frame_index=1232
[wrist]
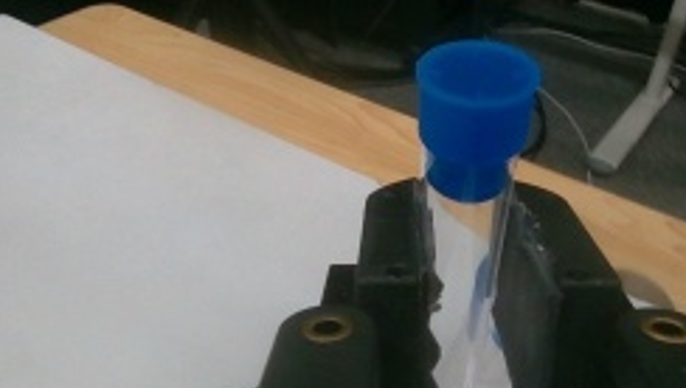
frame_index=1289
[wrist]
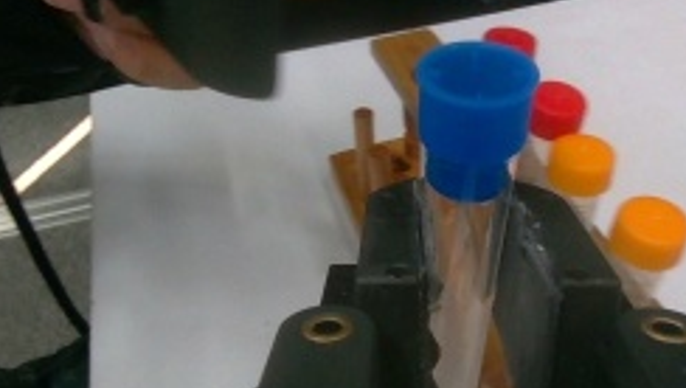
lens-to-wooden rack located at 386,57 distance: 31.9 centimetres
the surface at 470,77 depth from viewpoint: 6.7 centimetres
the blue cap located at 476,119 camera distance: 6.4 centimetres
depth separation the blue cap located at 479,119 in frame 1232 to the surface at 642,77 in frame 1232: 159.2 centimetres
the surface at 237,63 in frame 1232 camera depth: 52.8 centimetres
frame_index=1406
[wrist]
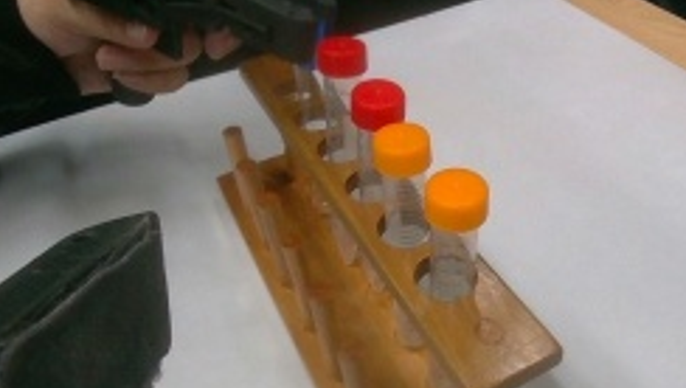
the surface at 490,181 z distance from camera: 38.4 centimetres
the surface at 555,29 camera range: 52.1 centimetres
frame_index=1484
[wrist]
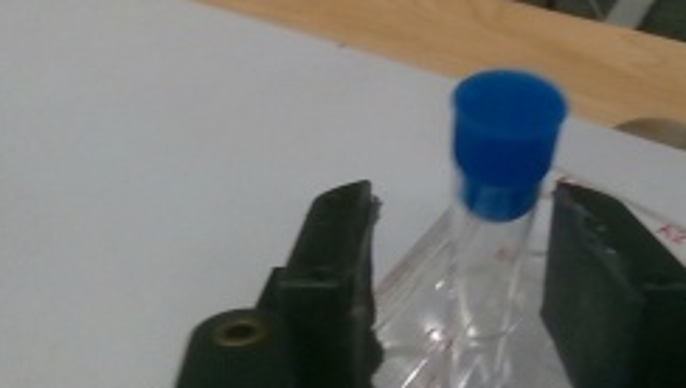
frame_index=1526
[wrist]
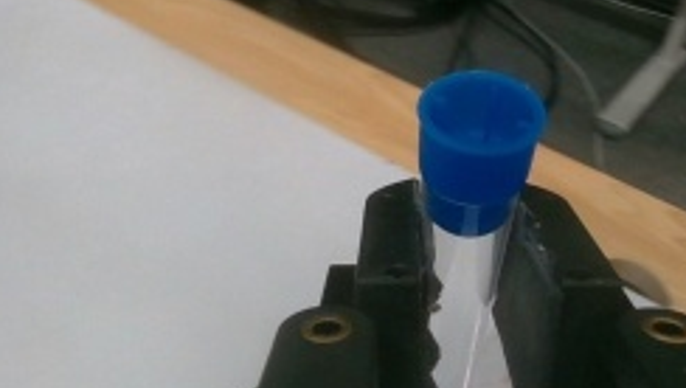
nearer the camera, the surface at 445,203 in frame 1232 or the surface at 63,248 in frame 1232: The surface at 445,203 in frame 1232
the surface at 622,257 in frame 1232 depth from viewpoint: 33.9 centimetres
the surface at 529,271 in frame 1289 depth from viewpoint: 7.7 centimetres
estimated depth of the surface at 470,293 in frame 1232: 8.1 centimetres
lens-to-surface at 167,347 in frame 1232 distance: 28.4 centimetres
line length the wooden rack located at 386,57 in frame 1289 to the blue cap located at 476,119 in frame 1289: 26.3 centimetres
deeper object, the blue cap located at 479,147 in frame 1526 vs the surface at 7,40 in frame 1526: The surface at 7,40 in frame 1526
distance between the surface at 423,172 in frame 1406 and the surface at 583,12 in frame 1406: 40.6 centimetres
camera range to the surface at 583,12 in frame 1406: 53.9 centimetres
